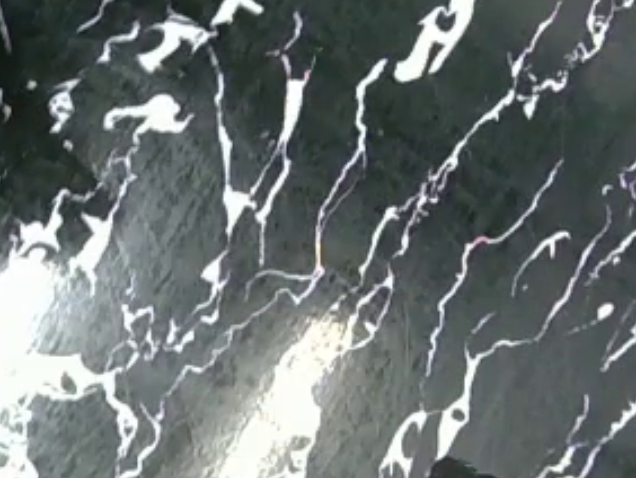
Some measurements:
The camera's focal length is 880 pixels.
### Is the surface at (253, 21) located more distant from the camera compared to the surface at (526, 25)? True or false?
False

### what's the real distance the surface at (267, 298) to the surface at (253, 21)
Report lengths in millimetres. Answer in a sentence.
The estimated distance from the surface at (253, 21) to the surface at (267, 298) is 79 millimeters.

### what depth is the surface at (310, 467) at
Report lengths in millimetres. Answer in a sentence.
The surface at (310, 467) appears at a camera distance of 289 millimeters.

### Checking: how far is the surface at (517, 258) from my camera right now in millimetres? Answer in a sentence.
The z-distance from the camera to the surface at (517, 258) is 307 millimeters.

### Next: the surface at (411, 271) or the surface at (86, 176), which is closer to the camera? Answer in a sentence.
Between the surface at (411, 271) and the surface at (86, 176), the one more in the foreground is the surface at (86, 176).

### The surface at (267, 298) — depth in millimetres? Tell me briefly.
The surface at (267, 298) sits 267 millimeters from the camera.

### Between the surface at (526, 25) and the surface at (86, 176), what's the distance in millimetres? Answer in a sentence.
The segment joining the surface at (526, 25) and the surface at (86, 176) has a length of 142 millimeters.

